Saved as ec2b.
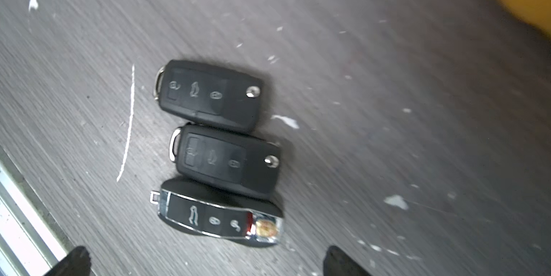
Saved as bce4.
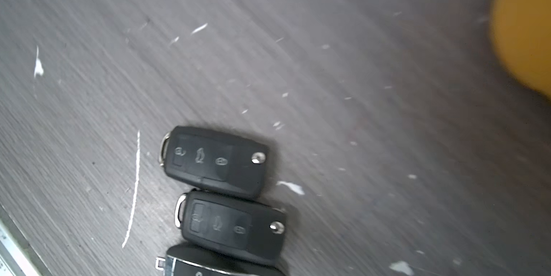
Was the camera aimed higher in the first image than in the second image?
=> no
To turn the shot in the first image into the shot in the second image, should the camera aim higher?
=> yes
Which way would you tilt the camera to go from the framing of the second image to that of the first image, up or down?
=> down
